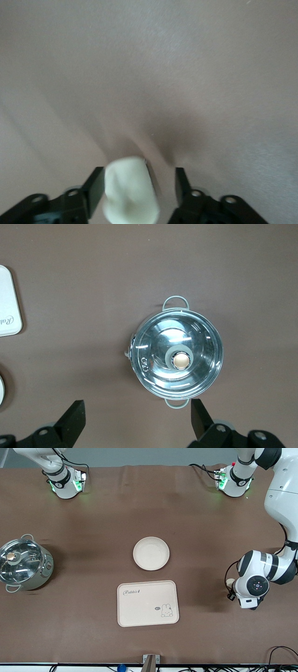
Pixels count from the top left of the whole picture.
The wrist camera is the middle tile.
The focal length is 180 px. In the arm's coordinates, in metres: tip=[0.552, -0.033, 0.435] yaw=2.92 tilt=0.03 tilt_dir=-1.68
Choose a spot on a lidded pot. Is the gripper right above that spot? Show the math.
Lidded pot: pixel (177, 359)
Spot straight below the gripper: (145, 346)
Error right in the image ~ 0.076 m
Error up in the image ~ -0.017 m
Image right, in the arm's axes = (cos(yaw), sin(yaw)) = (cos(2.92), sin(2.92)) = (-0.976, 0.220)
Image up, in the arm's axes = (-sin(yaw), cos(yaw)) = (-0.220, -0.976)
Move = error right * image right + error up * image up = 0.076 * (-0.976, 0.220) + (-0.017) * (-0.220, -0.976) = (-0.070, 0.033) m
Goal = tip + move = (0.552, -0.033) + (-0.070, 0.033) = (0.482, 0.000) m
Distance to move = sqrt((-0.070)**2 + 0.033**2) = 0.077 m
Lined up (within 0.02 m)? 0.077 >= 0.02, so no
